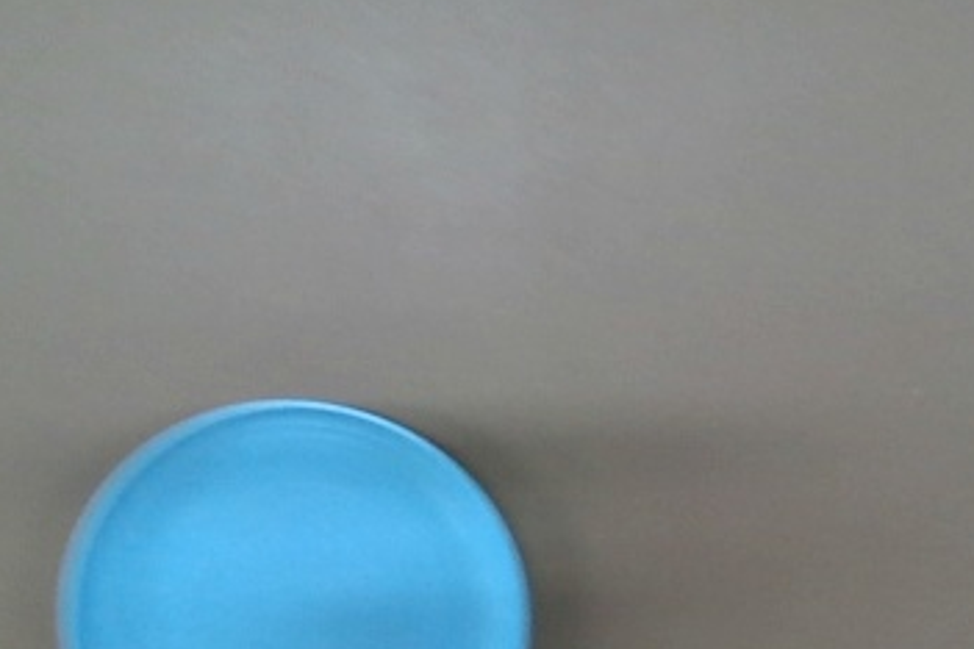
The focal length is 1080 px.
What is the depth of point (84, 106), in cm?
44.3
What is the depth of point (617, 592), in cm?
49.2
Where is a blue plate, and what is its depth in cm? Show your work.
Location: (298, 592)
Endpoints: (59, 619), (528, 619)
Size in the image = 528 - 59 = 469 px
Physical size ~ 19.9 cm
Depth = focal length * physical size / size in the image = 1080 * 19.9 / 469 = 45.8 cm
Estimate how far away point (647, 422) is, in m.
0.479
